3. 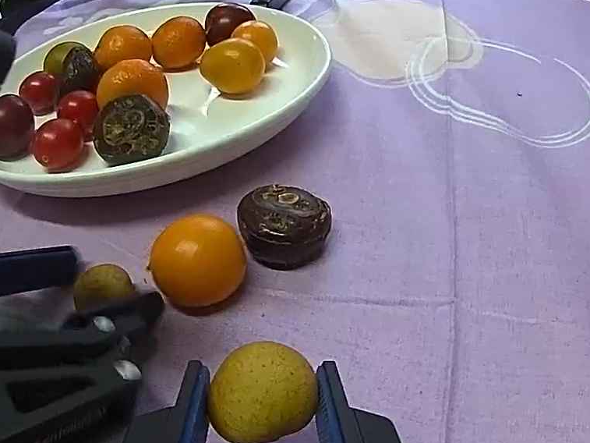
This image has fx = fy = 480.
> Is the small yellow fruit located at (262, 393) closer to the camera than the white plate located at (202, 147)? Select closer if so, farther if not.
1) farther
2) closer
2) closer
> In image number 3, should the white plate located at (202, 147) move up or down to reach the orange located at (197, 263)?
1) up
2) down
2) down
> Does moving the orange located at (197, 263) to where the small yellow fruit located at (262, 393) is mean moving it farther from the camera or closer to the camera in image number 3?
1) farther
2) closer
2) closer
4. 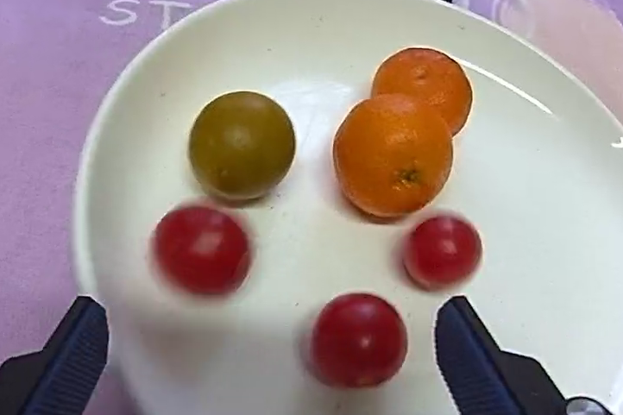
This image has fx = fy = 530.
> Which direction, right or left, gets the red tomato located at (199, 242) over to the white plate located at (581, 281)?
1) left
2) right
2) right
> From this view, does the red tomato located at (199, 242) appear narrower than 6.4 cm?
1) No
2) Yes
2) Yes
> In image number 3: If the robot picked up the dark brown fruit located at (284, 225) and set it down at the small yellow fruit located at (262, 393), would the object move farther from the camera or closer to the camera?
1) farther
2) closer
2) closer
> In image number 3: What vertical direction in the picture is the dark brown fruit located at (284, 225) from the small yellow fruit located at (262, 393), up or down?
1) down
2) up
2) up
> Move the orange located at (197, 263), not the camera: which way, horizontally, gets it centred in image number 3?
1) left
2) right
2) right
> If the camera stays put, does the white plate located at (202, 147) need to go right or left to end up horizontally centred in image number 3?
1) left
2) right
2) right
